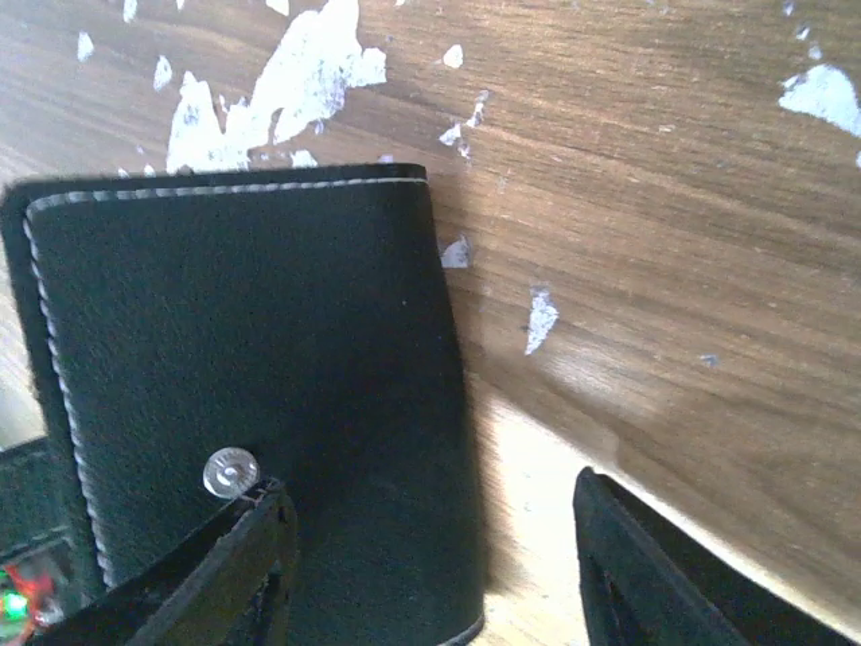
Does the end effector need a leftward or rightward shift to align with the round metal stud at (232, 471)? Format: JSON Answer: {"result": "left"}
What's the depth of the round metal stud at (232, 471) in this frame? Use inches. Format: JSON Answer: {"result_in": 3.8}
